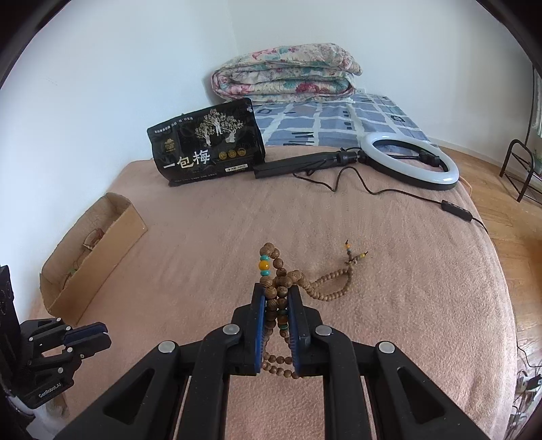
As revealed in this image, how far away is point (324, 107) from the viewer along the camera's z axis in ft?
2.531

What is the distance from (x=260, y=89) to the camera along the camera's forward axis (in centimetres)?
85.4

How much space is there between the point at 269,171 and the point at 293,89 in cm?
75.2

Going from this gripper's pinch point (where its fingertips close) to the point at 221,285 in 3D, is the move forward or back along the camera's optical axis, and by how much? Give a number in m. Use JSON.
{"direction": "forward", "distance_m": 0.114}

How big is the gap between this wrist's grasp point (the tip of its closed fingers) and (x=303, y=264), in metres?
0.124

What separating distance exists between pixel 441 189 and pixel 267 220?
1.136ft

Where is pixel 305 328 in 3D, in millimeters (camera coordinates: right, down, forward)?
(14, 39, 80)

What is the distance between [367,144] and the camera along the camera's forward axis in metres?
0.394

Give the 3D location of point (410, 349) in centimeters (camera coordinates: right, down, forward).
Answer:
(13.9, 11.6, 15.4)

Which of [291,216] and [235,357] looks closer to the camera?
[235,357]

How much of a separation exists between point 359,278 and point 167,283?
246 mm

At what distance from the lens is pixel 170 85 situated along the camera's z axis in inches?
25.82

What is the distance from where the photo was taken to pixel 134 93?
19.82 inches

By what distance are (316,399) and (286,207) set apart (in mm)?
266

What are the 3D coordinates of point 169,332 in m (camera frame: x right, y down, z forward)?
(-0.122, 0.115, 0.205)

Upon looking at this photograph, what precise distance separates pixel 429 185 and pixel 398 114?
2.227 feet

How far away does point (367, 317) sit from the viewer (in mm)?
189

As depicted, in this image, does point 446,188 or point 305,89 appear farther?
point 305,89

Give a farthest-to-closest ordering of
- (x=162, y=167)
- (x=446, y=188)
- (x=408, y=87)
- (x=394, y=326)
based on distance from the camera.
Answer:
(x=408, y=87), (x=162, y=167), (x=446, y=188), (x=394, y=326)

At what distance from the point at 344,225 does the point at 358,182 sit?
0.387ft

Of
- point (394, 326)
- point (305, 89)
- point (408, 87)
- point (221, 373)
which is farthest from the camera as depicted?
point (408, 87)

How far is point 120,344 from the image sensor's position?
192 millimetres

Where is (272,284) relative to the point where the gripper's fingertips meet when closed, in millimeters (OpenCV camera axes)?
(-1, -9, -15)

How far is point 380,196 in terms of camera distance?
31.4 centimetres

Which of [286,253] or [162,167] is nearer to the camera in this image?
[286,253]

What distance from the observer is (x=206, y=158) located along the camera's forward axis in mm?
392

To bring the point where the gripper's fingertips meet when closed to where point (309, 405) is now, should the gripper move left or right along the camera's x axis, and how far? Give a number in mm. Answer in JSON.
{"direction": "right", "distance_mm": 32}
